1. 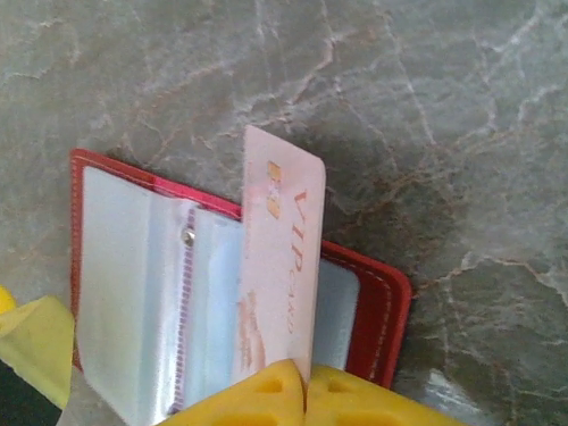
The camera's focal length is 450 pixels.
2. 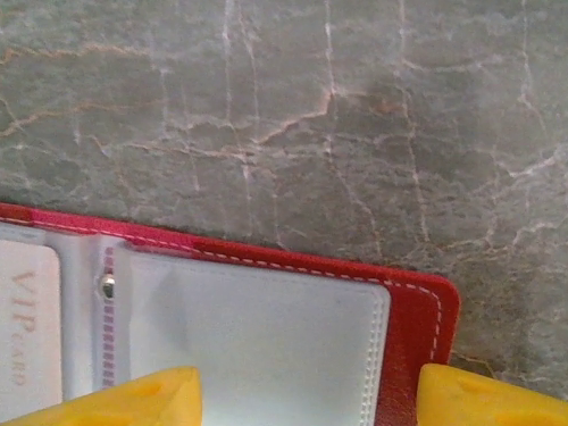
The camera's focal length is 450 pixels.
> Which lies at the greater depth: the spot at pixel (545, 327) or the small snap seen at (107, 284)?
The small snap seen at (107, 284) sits farther back.
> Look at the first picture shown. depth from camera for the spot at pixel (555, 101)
Around 7.5 cm.
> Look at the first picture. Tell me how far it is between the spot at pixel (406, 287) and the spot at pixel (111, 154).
About 13.9 cm, straight-line.
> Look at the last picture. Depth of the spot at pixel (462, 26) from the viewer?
8.3 cm, roughly.
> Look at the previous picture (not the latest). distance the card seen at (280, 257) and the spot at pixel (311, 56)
Just about 5.1 cm.
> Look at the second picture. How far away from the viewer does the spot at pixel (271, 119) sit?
9.5 cm from the camera.
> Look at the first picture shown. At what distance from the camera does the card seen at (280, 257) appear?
Estimated at 9.7 cm.
